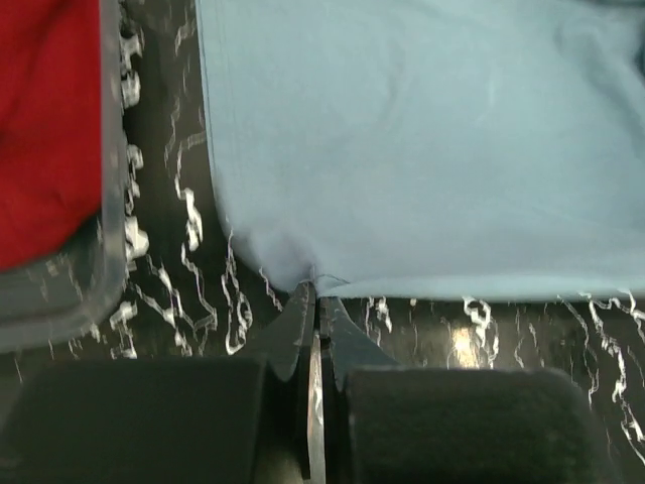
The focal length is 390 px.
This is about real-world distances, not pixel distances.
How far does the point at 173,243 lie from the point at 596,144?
479 mm

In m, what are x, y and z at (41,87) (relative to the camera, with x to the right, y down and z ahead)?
(-0.223, -0.125, 0.307)

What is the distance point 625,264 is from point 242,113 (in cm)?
42.3

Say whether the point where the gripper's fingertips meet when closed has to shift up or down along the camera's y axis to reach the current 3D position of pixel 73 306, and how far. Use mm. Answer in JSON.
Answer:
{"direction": "down", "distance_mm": 28}

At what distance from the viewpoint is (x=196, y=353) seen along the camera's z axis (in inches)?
12.38

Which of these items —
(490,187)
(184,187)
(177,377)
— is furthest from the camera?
(490,187)

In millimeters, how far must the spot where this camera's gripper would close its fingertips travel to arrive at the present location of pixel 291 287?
198

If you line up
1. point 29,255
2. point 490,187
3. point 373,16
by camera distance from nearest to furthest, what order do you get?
point 29,255, point 490,187, point 373,16

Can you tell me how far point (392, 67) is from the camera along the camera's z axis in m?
0.44

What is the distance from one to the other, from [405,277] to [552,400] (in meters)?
0.34

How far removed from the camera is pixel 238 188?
0.36 meters

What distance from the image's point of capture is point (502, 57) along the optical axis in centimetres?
47.2

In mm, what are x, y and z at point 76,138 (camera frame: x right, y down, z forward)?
(-196, -84, 307)

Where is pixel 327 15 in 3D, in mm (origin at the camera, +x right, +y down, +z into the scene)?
(3, -260, 441)

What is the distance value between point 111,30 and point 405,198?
0.30 meters

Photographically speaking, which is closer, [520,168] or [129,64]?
[129,64]

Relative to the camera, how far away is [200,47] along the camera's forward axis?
400 mm

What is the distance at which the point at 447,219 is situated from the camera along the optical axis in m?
0.39

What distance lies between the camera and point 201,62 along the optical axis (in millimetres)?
396

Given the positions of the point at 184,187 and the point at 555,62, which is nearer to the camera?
the point at 184,187

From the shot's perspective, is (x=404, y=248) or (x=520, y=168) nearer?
(x=404, y=248)

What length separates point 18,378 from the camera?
28.7cm

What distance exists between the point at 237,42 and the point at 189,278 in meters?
0.26

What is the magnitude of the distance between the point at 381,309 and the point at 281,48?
0.29 metres

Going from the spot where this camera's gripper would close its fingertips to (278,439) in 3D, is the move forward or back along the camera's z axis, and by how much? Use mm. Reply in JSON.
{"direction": "back", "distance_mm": 97}

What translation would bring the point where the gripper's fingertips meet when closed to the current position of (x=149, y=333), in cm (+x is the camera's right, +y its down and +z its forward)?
(-13.8, 5.1, 16.3)

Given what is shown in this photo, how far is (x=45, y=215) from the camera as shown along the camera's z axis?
0.973 ft
